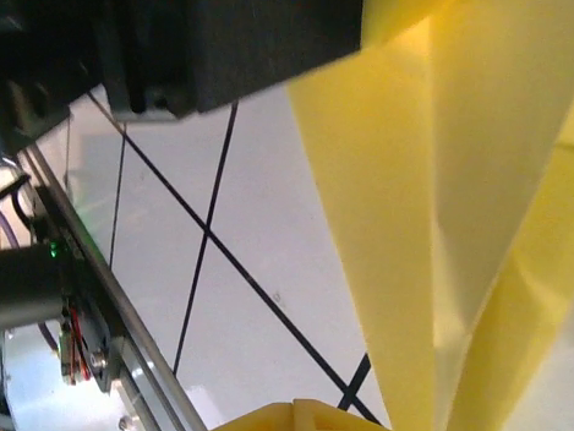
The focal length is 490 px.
[INFO] camera-to-surface at 123,44 distance: 0.099 m
[INFO] camera depth of the surface at 507,27: 0.109 m
[INFO] nearest to cam (the surface at 187,328|the surface at 369,415): the surface at 369,415
[INFO] camera-to-surface at 441,189 distance: 0.126 m
[INFO] the surface at 534,397 z-depth: 0.110 m
[INFO] measured depth of the surface at 502,123: 0.112 m
[INFO] measured distance the surface at 123,44 to the surface at 507,27: 0.082 m
